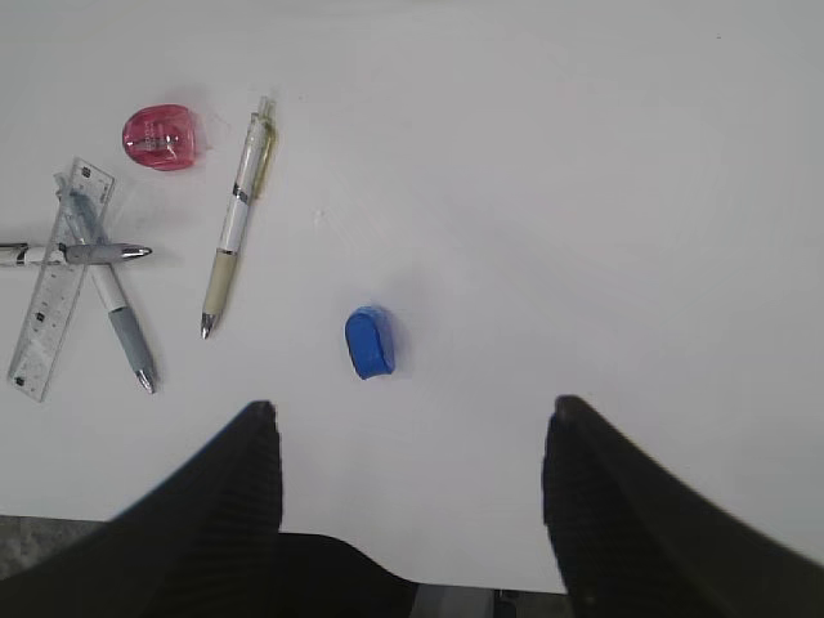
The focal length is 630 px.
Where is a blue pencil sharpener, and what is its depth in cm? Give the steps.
Position in the image: (370, 343)
Endpoints: (363, 306), (379, 375)
Size in the image = √((379 − 363)² + (375 − 306)²) = 71 px
True size ≈ 3.9 cm
Depth = focal length × true size / size in the image = 630 × 3.9 / 71 = 34.6 cm
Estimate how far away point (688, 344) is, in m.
0.35
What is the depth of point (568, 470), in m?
0.10
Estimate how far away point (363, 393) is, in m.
0.38
